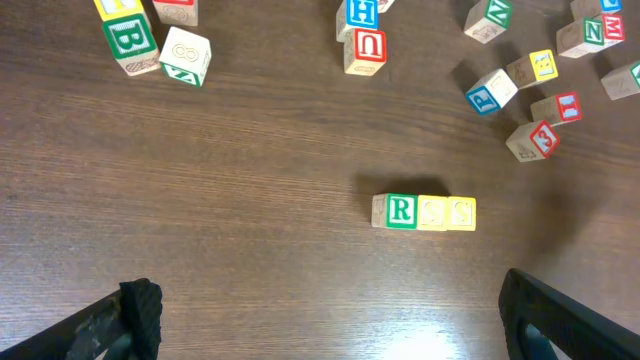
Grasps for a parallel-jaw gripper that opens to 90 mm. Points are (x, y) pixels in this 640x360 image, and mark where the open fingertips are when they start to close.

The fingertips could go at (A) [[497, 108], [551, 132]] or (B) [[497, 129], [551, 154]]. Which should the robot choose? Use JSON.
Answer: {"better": "B", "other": "slips"}

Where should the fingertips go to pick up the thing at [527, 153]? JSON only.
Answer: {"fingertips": [[517, 113], [532, 173]]}

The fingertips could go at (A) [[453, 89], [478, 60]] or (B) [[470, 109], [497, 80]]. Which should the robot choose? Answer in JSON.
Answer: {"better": "B", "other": "slips"}

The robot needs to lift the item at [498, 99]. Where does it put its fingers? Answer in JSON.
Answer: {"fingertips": [[469, 75], [497, 116]]}

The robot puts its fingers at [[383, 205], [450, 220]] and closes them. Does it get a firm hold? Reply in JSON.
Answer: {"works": false, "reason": "too_narrow"}

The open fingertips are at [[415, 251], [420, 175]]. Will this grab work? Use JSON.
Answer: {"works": true}

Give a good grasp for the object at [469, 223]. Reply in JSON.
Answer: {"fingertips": [[417, 239], [418, 186]]}

